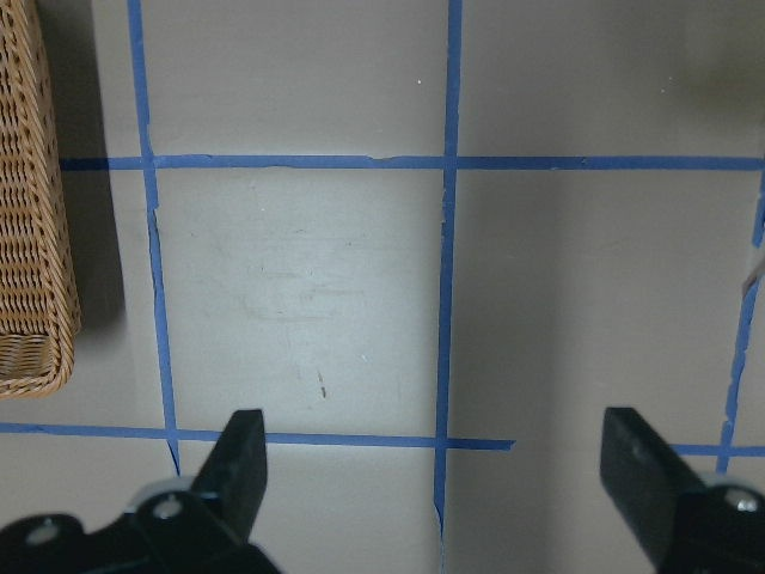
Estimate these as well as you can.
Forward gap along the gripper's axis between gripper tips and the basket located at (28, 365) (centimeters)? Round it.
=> 25cm
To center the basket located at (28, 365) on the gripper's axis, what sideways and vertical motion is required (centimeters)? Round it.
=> left by 30cm / down by 8cm
